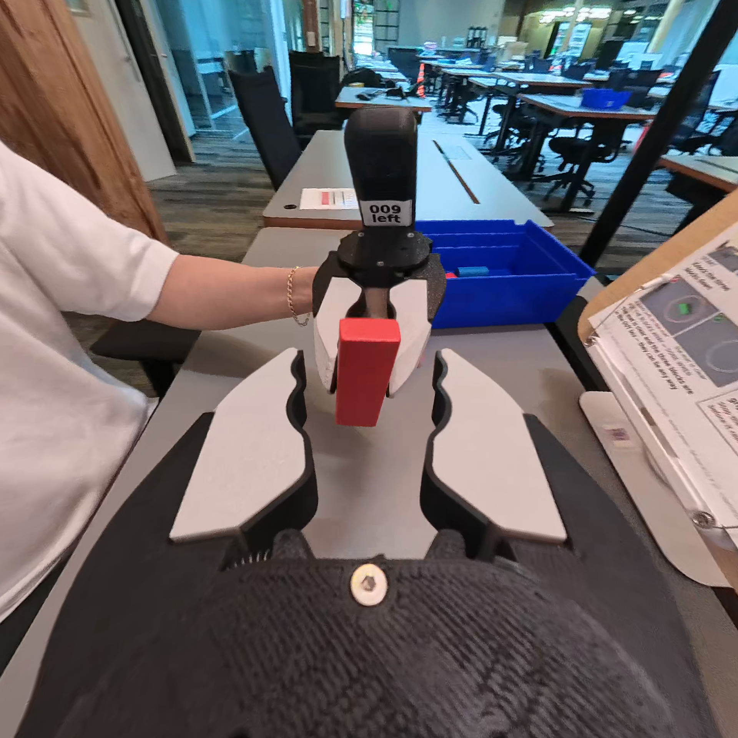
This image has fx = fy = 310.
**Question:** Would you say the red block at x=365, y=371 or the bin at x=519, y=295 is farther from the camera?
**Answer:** It's the bin.

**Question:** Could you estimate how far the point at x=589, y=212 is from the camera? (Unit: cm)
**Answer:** 300.8 cm from the camera.

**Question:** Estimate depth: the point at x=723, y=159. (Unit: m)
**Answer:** Looks like 1.630 m.

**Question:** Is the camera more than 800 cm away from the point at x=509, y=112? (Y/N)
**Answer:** N

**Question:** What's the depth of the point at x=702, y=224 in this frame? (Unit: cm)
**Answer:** Approximately 31.2 cm.

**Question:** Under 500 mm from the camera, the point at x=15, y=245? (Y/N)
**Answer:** Y

